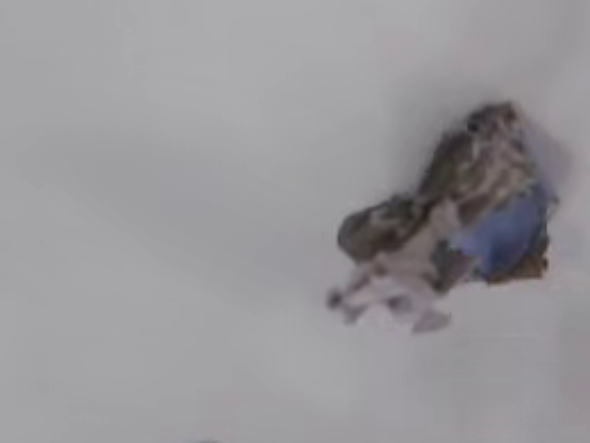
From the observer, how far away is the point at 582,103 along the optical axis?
0.646 feet

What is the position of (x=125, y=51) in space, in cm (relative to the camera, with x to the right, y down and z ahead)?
(-3.1, -3.1, 21.4)

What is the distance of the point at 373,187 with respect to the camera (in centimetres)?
21.1

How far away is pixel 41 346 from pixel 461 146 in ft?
0.326

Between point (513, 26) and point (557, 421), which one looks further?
point (557, 421)

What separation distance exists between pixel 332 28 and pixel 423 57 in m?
0.017

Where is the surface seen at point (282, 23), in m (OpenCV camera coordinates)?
(-0.002, -0.036, 0.205)

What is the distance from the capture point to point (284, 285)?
0.221 meters

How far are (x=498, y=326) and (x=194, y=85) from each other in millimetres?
74

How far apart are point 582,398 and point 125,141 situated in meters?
0.101

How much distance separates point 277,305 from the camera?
0.731ft

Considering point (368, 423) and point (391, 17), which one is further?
point (368, 423)

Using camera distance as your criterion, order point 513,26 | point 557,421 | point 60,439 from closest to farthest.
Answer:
point 513,26, point 557,421, point 60,439

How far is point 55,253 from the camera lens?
0.230m

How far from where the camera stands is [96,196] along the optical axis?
22.4 centimetres

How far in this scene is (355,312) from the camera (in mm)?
177

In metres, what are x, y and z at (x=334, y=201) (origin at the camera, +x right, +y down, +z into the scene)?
(0.008, -0.004, 0.213)

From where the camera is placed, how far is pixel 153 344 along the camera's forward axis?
0.760 feet

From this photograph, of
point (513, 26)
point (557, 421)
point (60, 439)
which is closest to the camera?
point (513, 26)

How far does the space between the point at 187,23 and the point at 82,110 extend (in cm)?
2.7

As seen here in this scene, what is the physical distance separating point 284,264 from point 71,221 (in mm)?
43

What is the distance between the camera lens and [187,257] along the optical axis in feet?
0.735

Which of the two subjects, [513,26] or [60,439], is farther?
[60,439]
